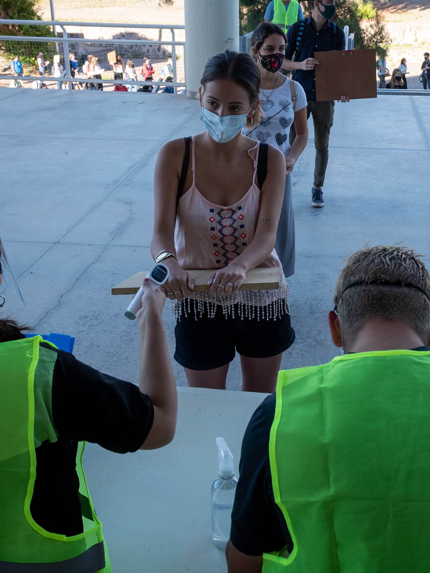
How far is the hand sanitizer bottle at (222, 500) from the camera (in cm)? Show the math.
Edges: (225, 442), (217, 547)
Real span: about 24.5 cm
Span in the image = sqrt((225 - 217)^2 + (547 - 442)^2) = 105 px
Focal length: about 680 px
Depth = focal length * real span / span in the image = 680 * 24.5 / 105 = 158.7 cm
